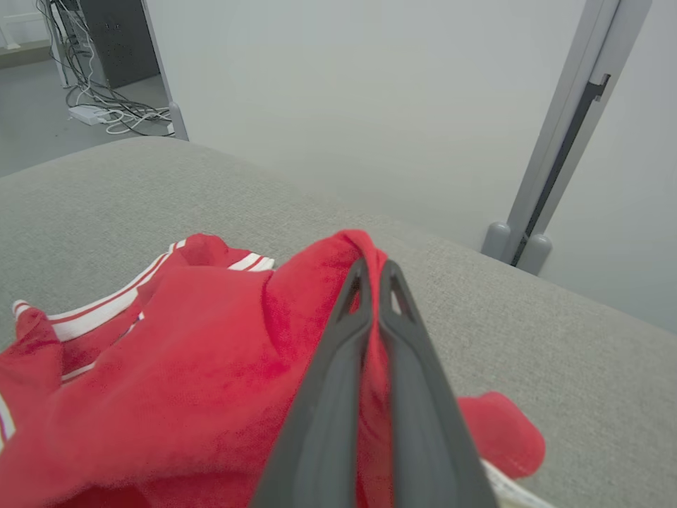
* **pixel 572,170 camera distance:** 0.456 m.
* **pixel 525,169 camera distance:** 0.492 m.
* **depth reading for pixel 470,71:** 0.470 m.
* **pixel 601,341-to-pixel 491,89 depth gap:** 0.214 m.
